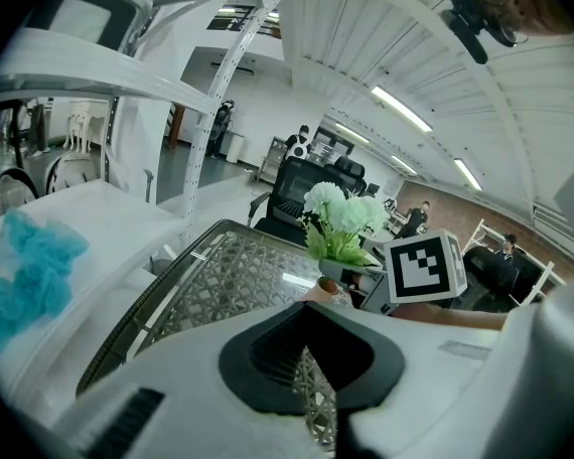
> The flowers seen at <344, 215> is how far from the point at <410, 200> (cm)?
586.5 centimetres
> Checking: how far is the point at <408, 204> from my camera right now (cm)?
426.8 centimetres
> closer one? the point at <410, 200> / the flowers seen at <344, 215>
the flowers seen at <344, 215>
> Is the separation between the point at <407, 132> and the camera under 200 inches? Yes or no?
yes
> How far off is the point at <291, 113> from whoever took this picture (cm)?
327.8 centimetres
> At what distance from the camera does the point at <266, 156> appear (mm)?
3643 millimetres
